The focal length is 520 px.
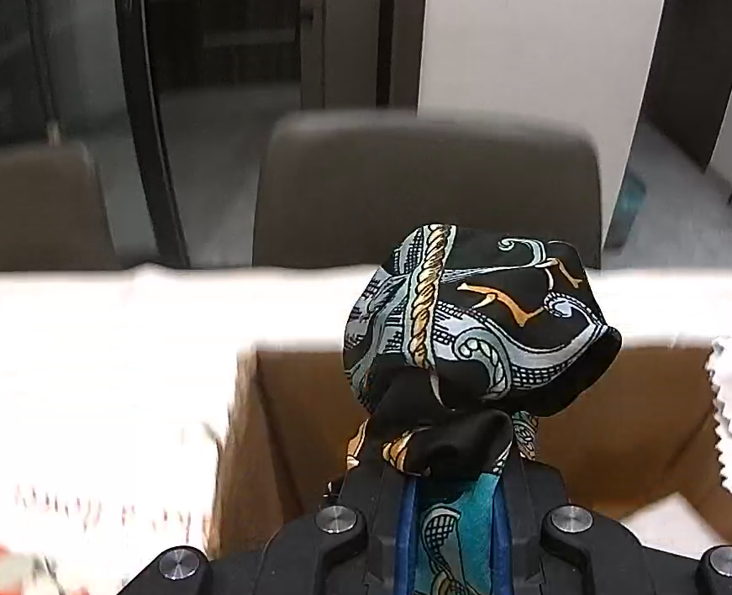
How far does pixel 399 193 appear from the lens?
52.4cm

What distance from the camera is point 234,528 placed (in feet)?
0.527

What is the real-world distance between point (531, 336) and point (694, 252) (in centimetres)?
212.0

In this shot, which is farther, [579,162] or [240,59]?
[240,59]

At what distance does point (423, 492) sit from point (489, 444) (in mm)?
16

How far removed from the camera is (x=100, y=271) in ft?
1.717

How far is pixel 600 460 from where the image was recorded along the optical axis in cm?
25.2

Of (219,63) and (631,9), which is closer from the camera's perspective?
(631,9)

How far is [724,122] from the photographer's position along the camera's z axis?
2.114 meters

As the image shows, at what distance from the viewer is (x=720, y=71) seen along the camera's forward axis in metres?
2.094

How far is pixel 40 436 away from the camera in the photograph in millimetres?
341

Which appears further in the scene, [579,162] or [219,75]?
[219,75]

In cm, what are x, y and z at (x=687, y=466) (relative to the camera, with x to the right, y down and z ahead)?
(17.8, 9.8, 24.0)

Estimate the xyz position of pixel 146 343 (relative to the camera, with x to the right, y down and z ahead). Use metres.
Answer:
(-0.192, 0.039, 0.421)

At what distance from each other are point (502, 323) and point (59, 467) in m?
0.364

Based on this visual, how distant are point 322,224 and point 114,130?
3.867 ft

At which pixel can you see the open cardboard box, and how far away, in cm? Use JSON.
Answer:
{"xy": [635, 425], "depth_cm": 23.2}

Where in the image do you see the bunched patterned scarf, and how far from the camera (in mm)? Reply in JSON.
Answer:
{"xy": [476, 324], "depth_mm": 95}

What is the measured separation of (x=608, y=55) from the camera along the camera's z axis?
1.072 m
